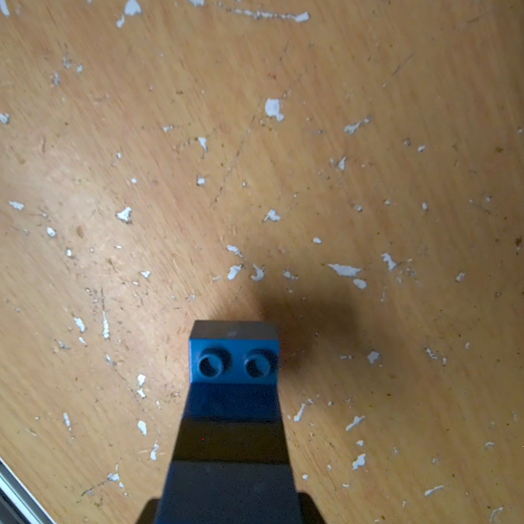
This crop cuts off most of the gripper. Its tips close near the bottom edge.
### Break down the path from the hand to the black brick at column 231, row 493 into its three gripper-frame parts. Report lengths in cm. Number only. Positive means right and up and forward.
[+0.3, +1.6, -0.6]

